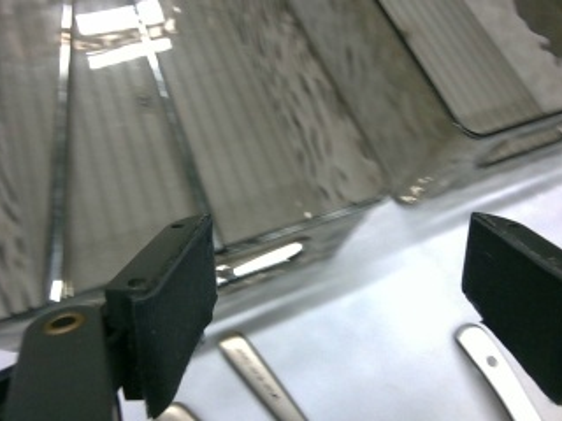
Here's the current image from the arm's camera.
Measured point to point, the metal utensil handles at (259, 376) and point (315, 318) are 3.9 centimeters apart.
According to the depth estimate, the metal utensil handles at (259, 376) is 18.1 centimeters from the camera.
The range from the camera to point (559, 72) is 25.0 centimeters.
